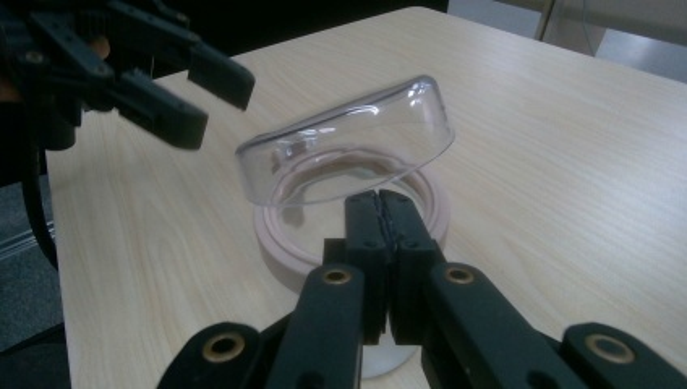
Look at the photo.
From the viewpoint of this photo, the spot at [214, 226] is 26.3cm away.
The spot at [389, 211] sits 9.2cm from the camera.
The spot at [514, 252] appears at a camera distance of 23.2cm.
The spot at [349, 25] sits 56.0cm from the camera.
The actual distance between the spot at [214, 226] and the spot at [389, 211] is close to 20.3cm.
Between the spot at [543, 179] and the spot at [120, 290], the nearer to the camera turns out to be the spot at [120, 290].
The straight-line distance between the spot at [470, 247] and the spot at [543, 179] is 10.1cm.
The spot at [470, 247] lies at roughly 23.8cm from the camera.
